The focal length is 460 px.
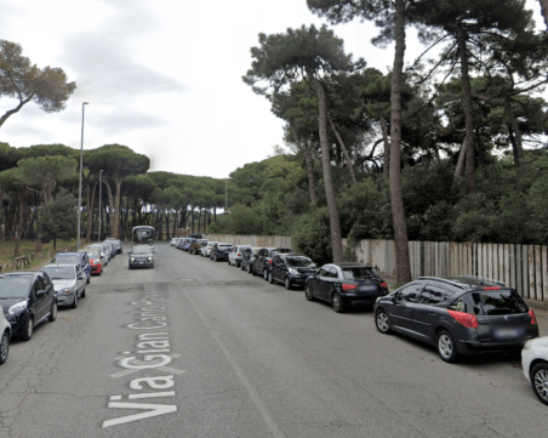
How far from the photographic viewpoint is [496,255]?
14.8 m

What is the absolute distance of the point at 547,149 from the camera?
27.4 metres

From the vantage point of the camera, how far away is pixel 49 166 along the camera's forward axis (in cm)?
4614

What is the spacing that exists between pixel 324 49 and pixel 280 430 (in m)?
19.5

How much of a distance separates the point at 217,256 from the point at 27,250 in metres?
19.4

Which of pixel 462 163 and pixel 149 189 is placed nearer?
pixel 462 163

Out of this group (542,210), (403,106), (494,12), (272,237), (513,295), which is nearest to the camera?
(513,295)

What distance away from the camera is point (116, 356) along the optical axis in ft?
27.6

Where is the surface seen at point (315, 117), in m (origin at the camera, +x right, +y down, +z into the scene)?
(2.68, -6.60, 29.74)

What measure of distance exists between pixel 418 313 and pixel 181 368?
15.3 ft

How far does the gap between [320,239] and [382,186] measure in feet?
14.2

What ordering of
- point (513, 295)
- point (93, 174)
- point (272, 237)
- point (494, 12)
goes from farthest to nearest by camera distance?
1. point (93, 174)
2. point (272, 237)
3. point (494, 12)
4. point (513, 295)

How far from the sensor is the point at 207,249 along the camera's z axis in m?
43.9

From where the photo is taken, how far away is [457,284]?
857 cm

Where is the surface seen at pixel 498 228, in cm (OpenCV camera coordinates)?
(738, 31, 1550)

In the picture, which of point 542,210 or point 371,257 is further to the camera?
point 371,257

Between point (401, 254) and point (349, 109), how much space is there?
9.77m

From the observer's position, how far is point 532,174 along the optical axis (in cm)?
2028

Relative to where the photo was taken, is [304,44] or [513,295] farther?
[304,44]

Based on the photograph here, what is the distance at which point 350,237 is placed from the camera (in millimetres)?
24101

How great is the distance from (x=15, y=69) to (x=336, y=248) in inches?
866

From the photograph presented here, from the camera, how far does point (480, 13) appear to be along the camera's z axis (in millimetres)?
16548

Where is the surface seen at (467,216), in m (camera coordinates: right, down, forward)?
(6.84, -0.10, 16.66)
